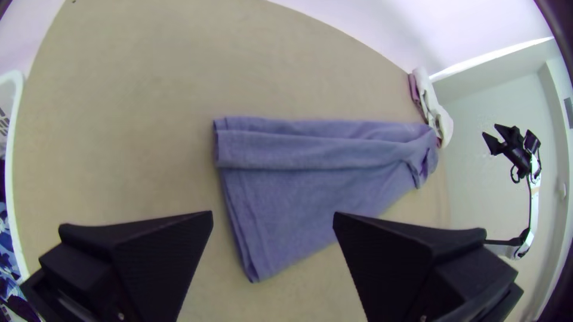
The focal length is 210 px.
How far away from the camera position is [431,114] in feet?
1.83

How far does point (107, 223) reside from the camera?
133mm

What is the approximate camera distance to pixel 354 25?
1.492ft

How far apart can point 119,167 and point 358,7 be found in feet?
1.95

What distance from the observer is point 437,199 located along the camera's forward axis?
0.55m

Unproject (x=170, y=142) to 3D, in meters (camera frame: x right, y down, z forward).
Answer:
(-0.096, -0.021, 0.177)

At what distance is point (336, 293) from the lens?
24.7cm

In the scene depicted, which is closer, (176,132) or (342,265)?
(176,132)

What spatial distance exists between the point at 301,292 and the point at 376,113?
14.07 inches

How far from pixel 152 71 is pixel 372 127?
34.4cm

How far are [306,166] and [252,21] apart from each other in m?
0.23

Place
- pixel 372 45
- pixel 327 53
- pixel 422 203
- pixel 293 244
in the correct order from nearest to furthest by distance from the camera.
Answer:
pixel 293 244 < pixel 327 53 < pixel 422 203 < pixel 372 45

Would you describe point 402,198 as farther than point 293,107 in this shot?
Yes

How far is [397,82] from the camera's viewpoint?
0.51 meters

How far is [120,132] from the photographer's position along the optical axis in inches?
5.98

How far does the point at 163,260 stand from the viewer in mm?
60

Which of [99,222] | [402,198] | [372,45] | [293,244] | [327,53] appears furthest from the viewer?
[372,45]

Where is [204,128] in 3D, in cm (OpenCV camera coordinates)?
(-6.8, -3.7, 19.7)

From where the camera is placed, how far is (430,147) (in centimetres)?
47.0

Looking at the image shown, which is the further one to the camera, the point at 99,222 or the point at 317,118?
the point at 317,118

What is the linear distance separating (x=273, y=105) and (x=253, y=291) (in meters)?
0.22

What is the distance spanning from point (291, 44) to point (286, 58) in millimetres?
38

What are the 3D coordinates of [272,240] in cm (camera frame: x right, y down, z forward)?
(0.0, 8.2, 21.2)
